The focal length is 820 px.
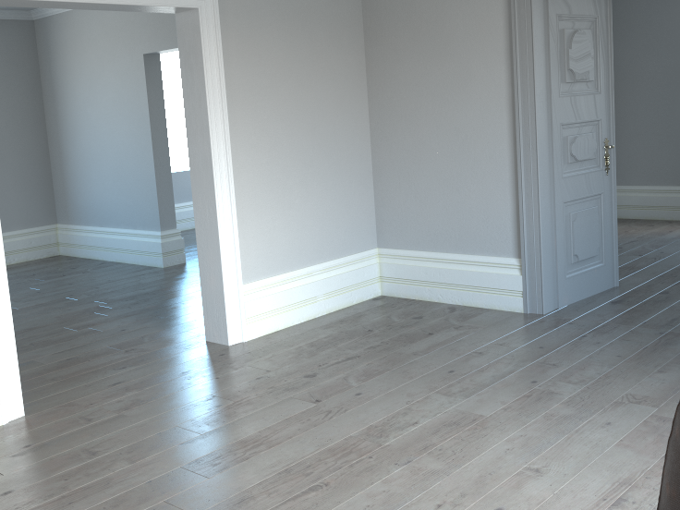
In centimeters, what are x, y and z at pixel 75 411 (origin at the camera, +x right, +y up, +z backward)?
(-134, -79, -412)

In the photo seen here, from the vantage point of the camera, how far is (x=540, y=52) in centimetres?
516

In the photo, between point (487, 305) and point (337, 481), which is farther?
point (487, 305)

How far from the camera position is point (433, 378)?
14.1 ft

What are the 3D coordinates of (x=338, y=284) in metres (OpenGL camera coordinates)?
(-0.01, -0.21, -5.84)

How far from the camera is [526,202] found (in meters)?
5.31

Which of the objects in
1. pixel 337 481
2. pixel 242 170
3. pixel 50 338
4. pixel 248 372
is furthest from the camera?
pixel 50 338

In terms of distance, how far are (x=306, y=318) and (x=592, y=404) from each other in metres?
2.27

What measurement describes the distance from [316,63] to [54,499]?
11.3 feet

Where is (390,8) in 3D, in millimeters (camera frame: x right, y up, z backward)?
(355, 1740, -5748)

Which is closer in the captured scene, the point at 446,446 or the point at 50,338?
the point at 446,446

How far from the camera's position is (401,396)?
13.3 ft

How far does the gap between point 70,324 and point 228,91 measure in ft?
7.21

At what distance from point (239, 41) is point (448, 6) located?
144cm

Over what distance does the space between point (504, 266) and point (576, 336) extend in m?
0.80

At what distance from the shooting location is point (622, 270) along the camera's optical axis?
6.53 metres

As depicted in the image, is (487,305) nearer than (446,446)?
No

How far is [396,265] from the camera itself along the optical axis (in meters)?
6.07

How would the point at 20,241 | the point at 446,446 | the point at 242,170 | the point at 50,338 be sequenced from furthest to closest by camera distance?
the point at 20,241, the point at 50,338, the point at 242,170, the point at 446,446

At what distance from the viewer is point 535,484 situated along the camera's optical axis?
10.1 ft

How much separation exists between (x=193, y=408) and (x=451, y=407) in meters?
1.26

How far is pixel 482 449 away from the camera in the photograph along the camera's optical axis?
3401mm

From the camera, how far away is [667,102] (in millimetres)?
8585
